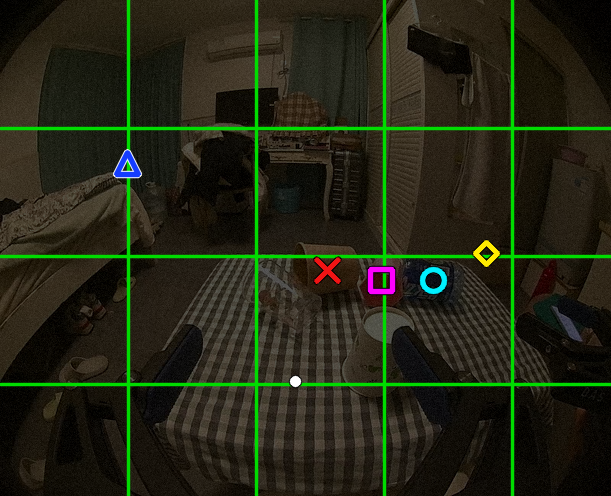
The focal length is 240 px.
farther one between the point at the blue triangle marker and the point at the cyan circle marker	point at the blue triangle marker
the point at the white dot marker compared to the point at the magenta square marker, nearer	point at the white dot marker
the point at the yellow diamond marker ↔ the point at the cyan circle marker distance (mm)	1328
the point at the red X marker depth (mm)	339
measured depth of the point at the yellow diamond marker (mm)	1167
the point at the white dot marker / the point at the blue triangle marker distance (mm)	3771
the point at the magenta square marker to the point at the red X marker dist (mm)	83
